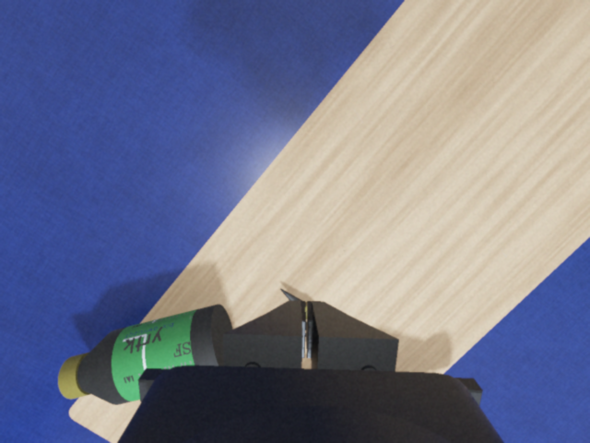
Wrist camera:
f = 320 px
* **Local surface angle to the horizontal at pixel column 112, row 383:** 8°
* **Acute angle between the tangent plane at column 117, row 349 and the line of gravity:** 36°
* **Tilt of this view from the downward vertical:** 13°
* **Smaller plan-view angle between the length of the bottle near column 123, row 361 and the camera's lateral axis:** 14°
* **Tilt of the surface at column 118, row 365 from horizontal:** 30°
